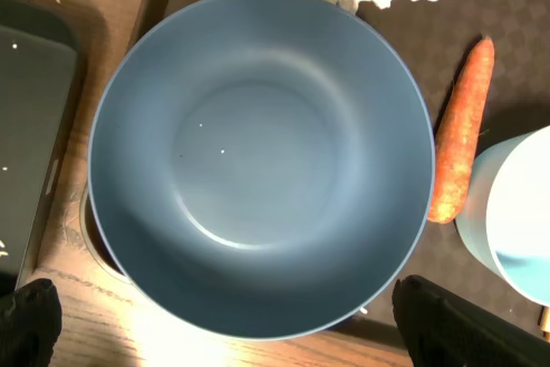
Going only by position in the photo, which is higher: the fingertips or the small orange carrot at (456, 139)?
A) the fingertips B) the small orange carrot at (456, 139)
B
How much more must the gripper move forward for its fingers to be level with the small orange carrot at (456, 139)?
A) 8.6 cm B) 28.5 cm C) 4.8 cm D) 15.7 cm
D
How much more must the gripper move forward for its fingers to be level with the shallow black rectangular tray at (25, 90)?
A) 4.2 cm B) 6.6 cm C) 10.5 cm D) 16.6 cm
D
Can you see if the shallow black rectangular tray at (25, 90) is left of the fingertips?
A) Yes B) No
A
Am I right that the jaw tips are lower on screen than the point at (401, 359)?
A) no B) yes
A
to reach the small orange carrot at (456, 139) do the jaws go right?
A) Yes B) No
A
